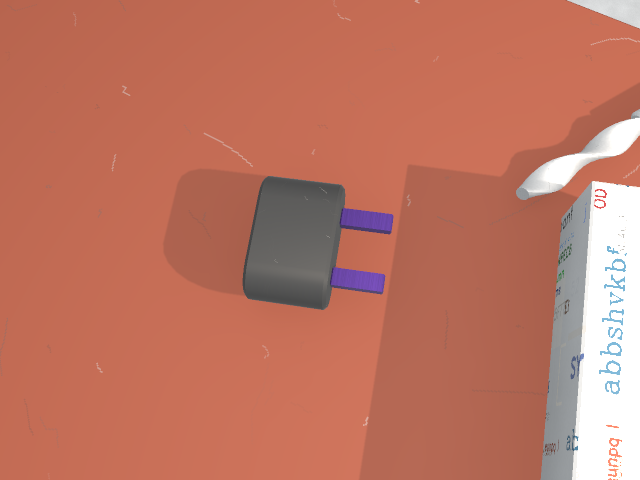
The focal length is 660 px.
How much extra distance from the camera does the spot at (220, 218) have compared with the spot at (576, 397)? In inches, please.
roughly 2.4 inches
Tell me the distance from the viewpoint to the charger located at (305, 244). In inches, please.
roughly 8.8 inches
How far would I have to move to get from the spot at (358, 215) to the charger located at (305, 244) in a straight line? In inches, please.
roughly 0.9 inches
I need to know: is the spot at (99, 159) nearer the camera than the spot at (632, 285) is?
no
Let me know the depth of the spot at (549, 388). In inches, please.
roughly 8.7 inches
How much distance separates the camera from the spot at (542, 378)? In inches, please.
roughly 8.9 inches
Depth to the spot at (358, 215), please. In inches, please.
roughly 9.2 inches
